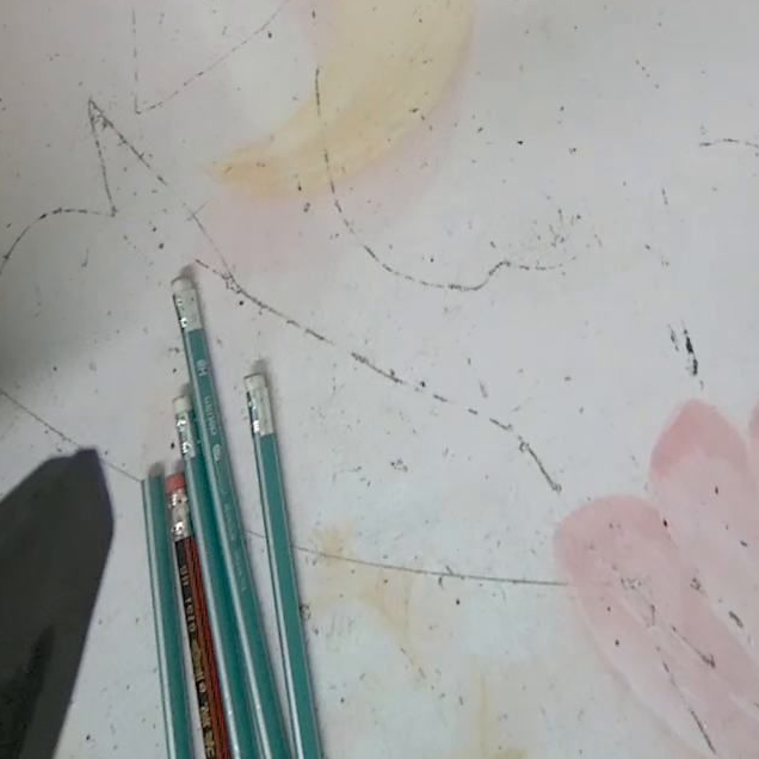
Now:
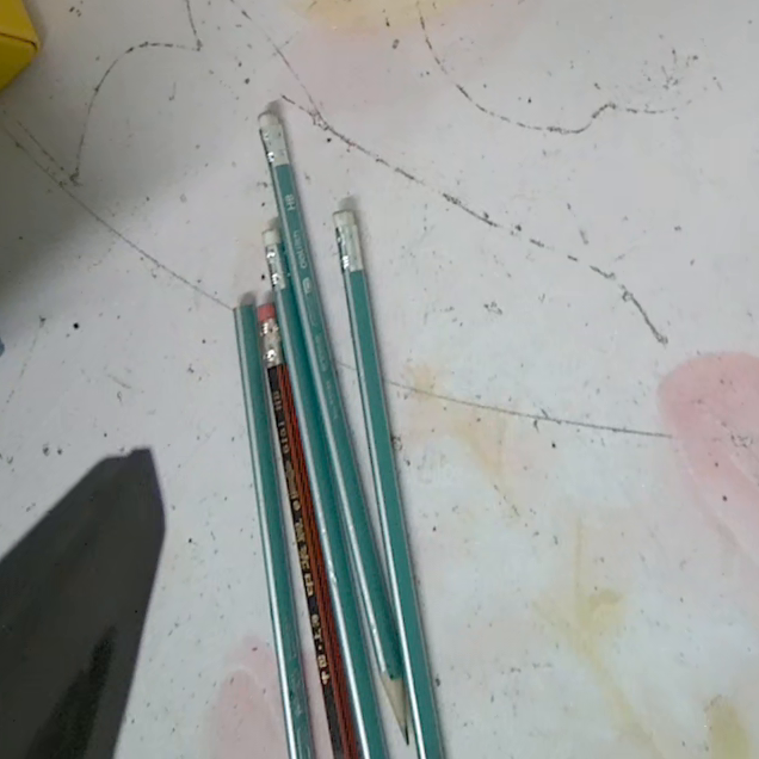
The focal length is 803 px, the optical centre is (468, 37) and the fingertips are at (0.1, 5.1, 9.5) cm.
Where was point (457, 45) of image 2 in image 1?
[365, 208]
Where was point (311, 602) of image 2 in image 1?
out of view
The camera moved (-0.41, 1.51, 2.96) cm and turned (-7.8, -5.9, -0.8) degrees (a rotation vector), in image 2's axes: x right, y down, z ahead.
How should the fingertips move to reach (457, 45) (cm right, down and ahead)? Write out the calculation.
In image 1: (365, 208)
Lens distortion: small, but non-square pixels can throw off triangulation
Depth by eye: about 27.8 cm
Right of the camera = (x - centre x) * depth / focal length = (457 - 468) * 27.8 / 803 = -0.4 cm
Down from the camera = (y - centre y) * depth / focal length = (45 - 37) * 27.8 / 803 = 0.3 cm
From the fingertips = (right, down, depth) - fingertips = (-0.4, 0.3, 27.8) - (0.1, 5.1, 9.5) = (-0.5, -4.8, 18.3) cm
Would closing now pinch that exact spot? no
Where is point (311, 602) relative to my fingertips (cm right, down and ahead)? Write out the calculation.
In image 1: out of view, so can't triangulate
Depth by eye: about 25.5 cm
Right of the camera: about -5.0 cm
Down from the camera: about 16.8 cm
From the fingertips = (right, down, depth) - fingertips = (-5.0, 16.8, 25.5) - (0.1, 5.1, 9.5) = (-5.1, 11.7, 16.0) cm
Would closing now pinch that exact spot? no
